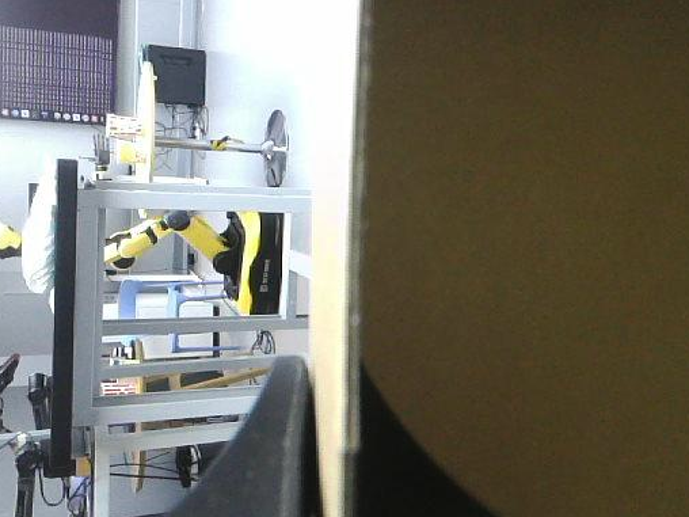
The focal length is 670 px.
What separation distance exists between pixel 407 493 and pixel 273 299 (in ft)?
10.38

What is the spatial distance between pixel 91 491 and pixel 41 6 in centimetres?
424.4

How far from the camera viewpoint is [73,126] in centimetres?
511.5

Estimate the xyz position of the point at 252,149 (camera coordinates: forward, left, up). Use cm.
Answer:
(362.8, 50.1, 59.6)

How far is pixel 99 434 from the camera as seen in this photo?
1818mm

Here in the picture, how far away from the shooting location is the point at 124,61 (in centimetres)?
516.0

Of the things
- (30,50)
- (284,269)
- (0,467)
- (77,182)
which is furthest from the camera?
(30,50)

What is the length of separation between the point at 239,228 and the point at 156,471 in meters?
1.48

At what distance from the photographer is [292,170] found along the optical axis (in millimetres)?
3285

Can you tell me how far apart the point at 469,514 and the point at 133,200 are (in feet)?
5.57

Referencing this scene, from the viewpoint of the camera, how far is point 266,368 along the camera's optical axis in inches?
116.85

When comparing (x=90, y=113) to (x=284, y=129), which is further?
(x=90, y=113)

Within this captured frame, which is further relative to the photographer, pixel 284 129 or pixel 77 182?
pixel 284 129

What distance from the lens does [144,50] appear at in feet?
16.71

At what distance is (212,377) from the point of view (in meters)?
2.97

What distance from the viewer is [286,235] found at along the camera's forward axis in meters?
2.92

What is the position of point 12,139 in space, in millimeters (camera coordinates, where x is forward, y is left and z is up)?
(4979, 2519, 908)

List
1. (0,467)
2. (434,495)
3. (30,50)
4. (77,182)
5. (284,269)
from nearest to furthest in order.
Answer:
(434,495) → (77,182) → (284,269) → (0,467) → (30,50)

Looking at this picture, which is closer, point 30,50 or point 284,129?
point 284,129

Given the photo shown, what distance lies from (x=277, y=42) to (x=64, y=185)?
2.23 metres

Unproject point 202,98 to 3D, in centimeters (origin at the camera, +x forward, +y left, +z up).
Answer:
(527.0, 113.4, 128.3)

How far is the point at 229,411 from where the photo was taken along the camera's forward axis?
189.2 centimetres
